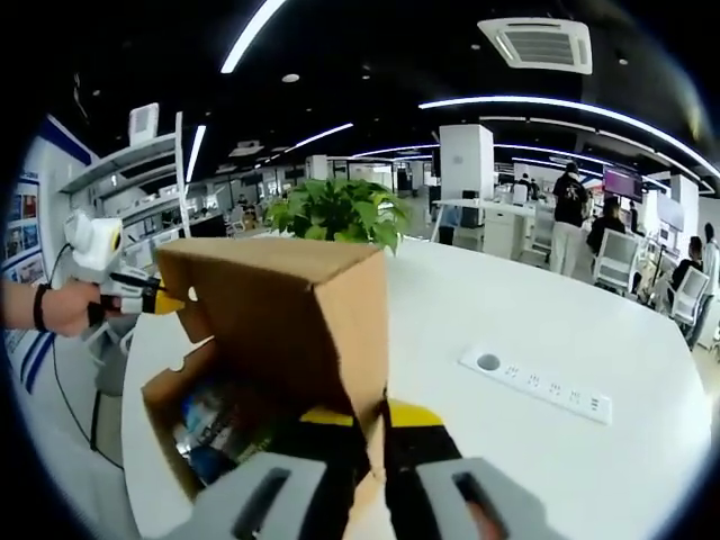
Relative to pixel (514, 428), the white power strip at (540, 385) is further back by 5 centimetres.
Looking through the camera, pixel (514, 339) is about 39 centimetres away.
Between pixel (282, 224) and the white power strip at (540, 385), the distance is 65 centimetres.
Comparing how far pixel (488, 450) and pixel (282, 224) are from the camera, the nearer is pixel (488, 450).
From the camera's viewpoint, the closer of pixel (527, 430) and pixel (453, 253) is pixel (527, 430).
